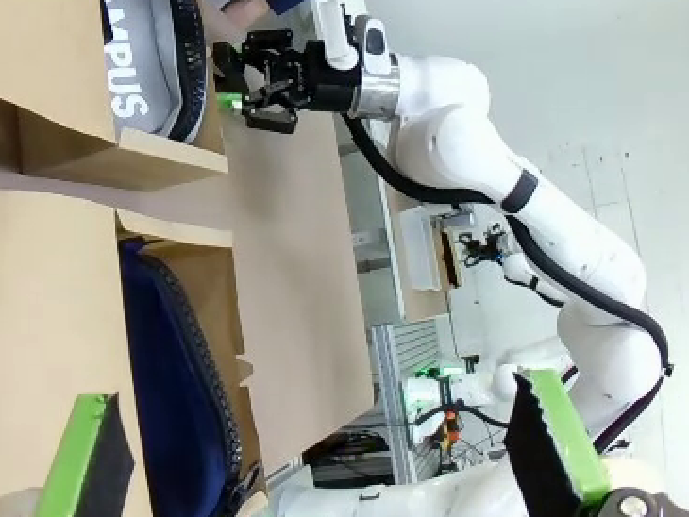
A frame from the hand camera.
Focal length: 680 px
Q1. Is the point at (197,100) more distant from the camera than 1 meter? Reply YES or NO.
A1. NO

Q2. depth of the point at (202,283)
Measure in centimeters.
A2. ~60.9 centimeters

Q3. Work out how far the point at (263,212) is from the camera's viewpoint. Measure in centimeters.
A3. ~89.5 centimeters

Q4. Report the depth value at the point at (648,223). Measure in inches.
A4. ~128.0 inches

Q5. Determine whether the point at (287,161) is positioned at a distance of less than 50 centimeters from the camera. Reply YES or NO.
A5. NO

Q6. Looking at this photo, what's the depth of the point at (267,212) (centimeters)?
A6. ~90.5 centimeters

